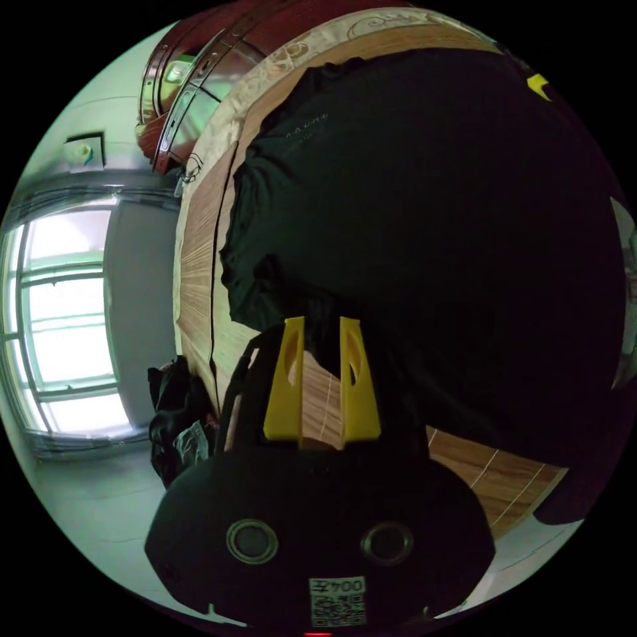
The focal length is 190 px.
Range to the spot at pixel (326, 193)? 21.8cm
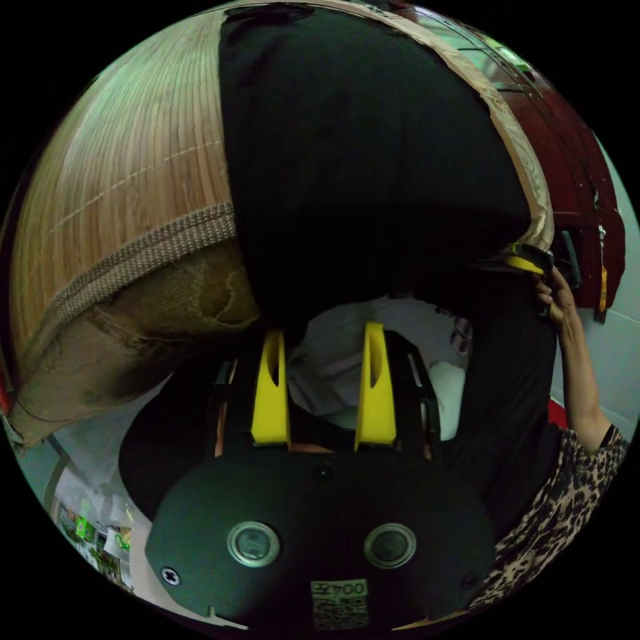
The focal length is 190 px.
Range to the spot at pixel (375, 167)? 7.6cm
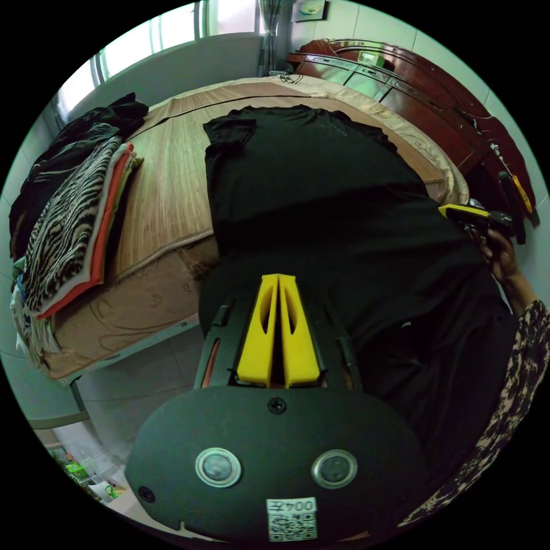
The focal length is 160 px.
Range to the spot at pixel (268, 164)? 28.2cm
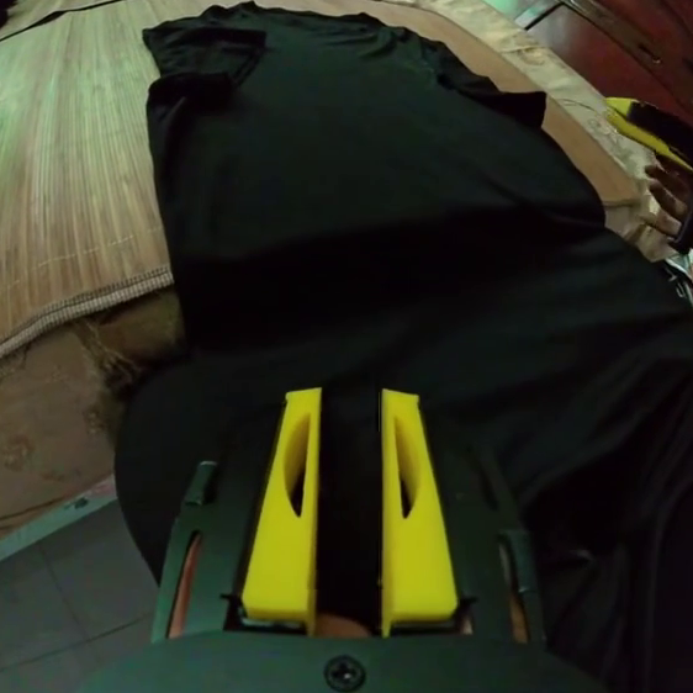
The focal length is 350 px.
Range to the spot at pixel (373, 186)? 28.7cm
